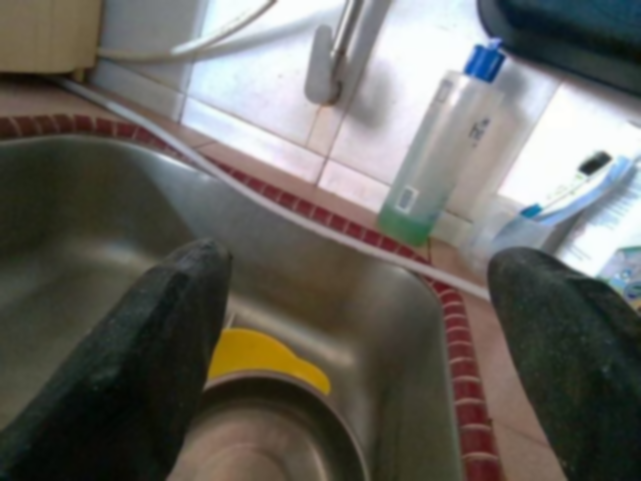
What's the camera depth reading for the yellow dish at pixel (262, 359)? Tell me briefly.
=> Approximately 36.0 cm.
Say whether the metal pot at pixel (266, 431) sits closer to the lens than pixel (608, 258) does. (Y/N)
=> Y
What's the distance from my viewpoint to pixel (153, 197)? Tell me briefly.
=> Depth: 43.6 cm.
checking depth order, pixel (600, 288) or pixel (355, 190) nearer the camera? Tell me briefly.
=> Pixel (600, 288), it seems.
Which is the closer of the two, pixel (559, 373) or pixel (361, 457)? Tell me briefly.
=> Pixel (559, 373), it seems.
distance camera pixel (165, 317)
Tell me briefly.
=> Around 6.6 cm.
